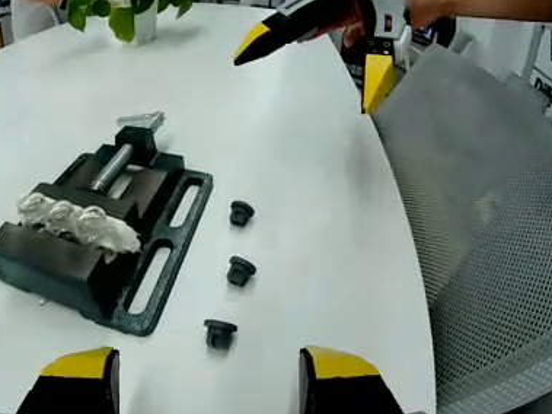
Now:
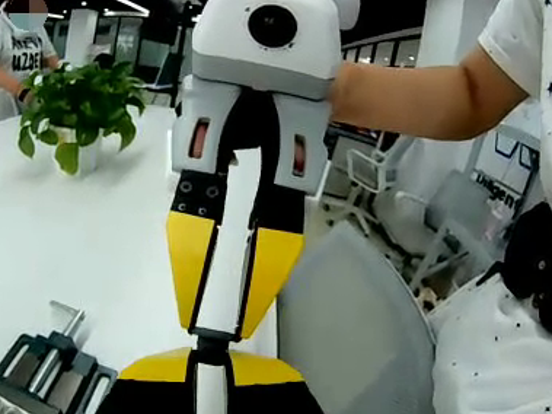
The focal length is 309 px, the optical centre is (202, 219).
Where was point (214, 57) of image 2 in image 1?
moved
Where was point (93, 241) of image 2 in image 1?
[162, 81]
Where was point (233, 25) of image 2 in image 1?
moved
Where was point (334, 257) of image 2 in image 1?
[432, 72]
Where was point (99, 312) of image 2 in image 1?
[180, 130]
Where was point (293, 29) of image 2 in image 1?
moved
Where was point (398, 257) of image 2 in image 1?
hidden
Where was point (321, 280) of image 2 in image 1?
[423, 96]
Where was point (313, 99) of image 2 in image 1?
moved
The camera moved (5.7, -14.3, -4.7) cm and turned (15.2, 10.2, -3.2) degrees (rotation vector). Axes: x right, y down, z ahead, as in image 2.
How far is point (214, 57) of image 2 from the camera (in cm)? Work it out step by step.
Match in image 1: it moved, so can't triangulate
Depth ≈ 14.1 cm
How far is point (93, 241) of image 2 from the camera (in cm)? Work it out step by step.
Match in image 1: (162, 81)
Lens distortion: too large to triangulate
Depth ≈ 53.8 cm
